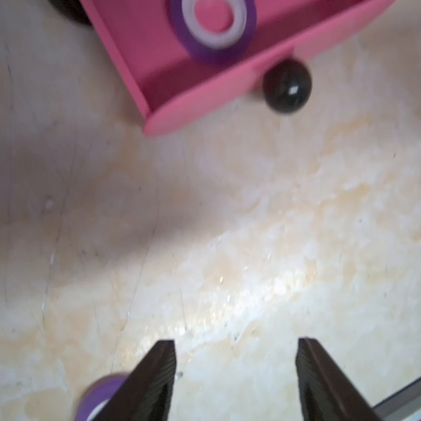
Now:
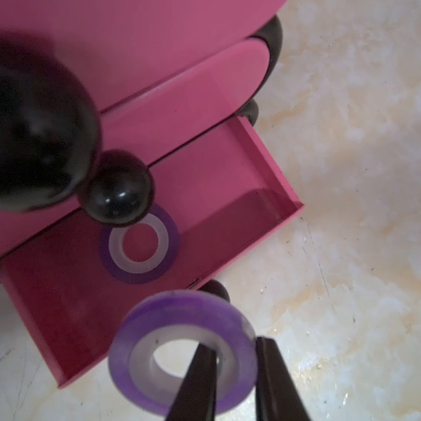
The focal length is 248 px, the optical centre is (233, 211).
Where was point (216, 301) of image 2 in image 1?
moved
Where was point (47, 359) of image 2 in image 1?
[133, 91]
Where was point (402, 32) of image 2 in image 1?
out of view
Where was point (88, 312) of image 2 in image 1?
[151, 87]
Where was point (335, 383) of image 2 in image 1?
[370, 206]
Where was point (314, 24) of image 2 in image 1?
out of view
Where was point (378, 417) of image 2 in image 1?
[399, 239]
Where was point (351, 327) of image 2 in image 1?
[391, 161]
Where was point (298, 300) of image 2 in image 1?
[351, 127]
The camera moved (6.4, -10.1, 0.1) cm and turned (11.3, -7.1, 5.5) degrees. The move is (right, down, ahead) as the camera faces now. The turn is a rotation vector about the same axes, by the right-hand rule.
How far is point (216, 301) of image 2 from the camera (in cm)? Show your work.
In image 1: it moved, so can't triangulate
Estimated depth ≈ 8.2 cm
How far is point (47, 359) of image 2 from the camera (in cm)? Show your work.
In image 1: (133, 91)
Lens distortion: small, but non-square pixels can throw off triangulation
Estimated depth ≈ 13.5 cm
